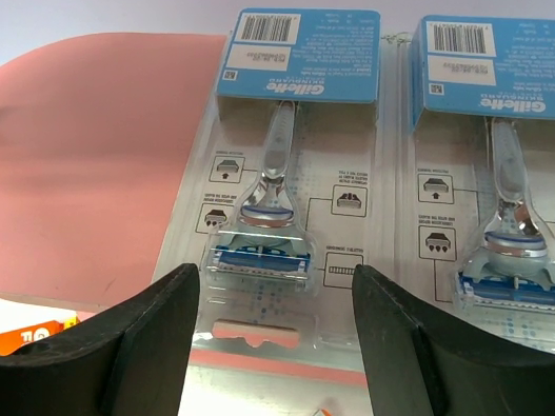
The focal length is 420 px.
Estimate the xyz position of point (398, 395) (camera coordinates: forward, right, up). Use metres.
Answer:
(0.092, 0.027, -0.042)

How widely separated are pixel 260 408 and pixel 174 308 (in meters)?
0.253

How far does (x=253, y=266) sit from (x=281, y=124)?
2.85 inches

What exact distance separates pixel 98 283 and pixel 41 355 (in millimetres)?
127

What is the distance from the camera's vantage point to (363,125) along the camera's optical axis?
21.6 cm

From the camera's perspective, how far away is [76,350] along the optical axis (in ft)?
0.232

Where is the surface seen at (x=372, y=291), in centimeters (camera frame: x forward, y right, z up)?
(11.7, 2.7, -2.4)

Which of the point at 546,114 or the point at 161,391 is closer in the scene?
the point at 161,391

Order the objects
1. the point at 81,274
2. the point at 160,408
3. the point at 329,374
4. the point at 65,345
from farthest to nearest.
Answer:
the point at 329,374
the point at 81,274
the point at 160,408
the point at 65,345

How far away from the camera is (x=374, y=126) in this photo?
0.215m

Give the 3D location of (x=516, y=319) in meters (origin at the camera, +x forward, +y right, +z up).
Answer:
(0.162, 0.094, -0.044)

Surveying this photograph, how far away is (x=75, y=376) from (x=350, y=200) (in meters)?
0.153

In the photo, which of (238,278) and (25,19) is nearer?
(238,278)

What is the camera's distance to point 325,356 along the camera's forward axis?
163 mm

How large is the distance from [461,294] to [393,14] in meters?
0.366

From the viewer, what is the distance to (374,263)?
18.0cm

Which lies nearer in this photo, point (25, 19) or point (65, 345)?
point (65, 345)

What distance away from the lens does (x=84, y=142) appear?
0.739 ft

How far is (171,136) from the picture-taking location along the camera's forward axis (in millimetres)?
223

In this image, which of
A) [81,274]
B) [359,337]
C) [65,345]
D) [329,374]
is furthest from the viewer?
[329,374]

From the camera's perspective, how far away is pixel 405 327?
0.284 ft

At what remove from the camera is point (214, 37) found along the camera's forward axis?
0.857 ft

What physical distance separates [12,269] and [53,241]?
0.021 m
